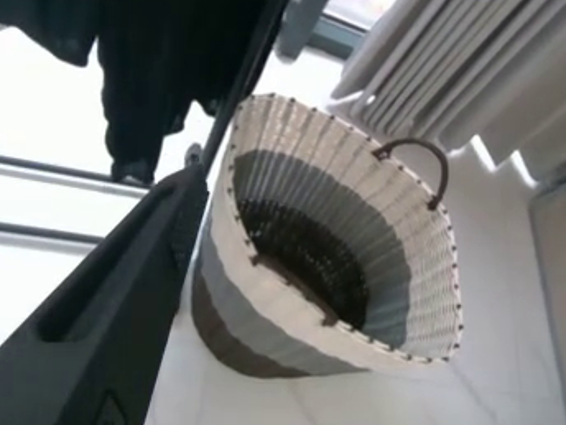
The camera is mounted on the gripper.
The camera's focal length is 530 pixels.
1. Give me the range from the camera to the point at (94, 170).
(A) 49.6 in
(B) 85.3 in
(A) 49.6 in
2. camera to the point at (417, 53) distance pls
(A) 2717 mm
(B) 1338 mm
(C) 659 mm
(B) 1338 mm
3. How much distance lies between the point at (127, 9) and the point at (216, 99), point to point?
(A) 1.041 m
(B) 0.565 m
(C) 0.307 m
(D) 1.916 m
(C) 0.307 m
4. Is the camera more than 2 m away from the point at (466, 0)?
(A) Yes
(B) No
(B) No
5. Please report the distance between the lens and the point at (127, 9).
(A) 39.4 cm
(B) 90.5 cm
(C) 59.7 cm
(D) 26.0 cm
(C) 59.7 cm
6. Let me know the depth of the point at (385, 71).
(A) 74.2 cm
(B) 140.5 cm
(B) 140.5 cm
